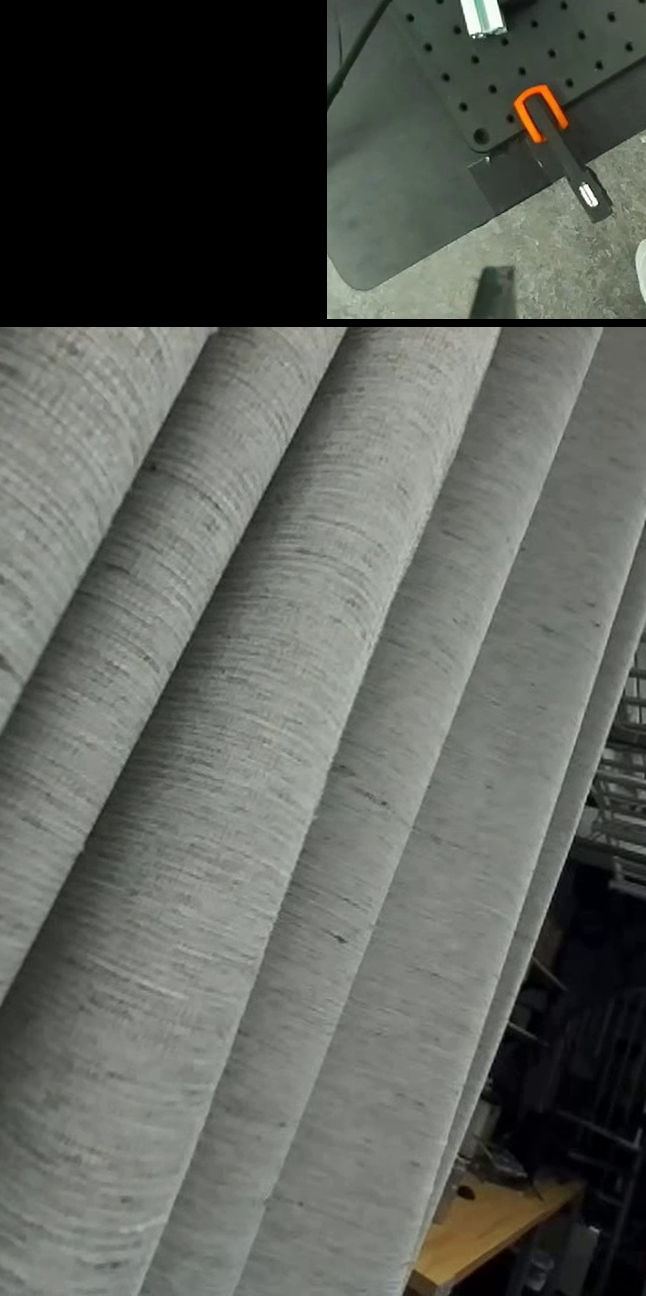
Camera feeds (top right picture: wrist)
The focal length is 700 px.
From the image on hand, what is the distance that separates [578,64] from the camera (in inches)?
20.61

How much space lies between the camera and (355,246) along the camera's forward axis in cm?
56.5

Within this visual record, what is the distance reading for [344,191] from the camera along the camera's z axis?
0.566 metres

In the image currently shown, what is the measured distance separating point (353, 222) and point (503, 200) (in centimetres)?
12.0

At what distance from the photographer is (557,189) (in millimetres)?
1563

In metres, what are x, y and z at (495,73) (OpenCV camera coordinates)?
(0.008, -0.064, 0.533)

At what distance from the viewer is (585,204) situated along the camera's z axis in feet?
1.607

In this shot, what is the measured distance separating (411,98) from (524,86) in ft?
0.292

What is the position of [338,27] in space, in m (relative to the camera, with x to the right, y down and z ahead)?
(-0.111, -0.100, 0.558)

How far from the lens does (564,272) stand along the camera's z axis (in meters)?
1.560

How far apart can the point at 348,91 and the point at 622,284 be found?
1.109 meters

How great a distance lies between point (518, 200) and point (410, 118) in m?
0.104

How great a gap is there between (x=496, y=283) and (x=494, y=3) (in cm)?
38.4

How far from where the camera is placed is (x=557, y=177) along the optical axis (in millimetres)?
521

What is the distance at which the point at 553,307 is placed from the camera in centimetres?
156.4

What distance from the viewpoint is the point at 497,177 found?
54.6 centimetres

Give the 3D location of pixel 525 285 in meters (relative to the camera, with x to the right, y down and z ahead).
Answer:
(0.089, 0.286, 1.577)
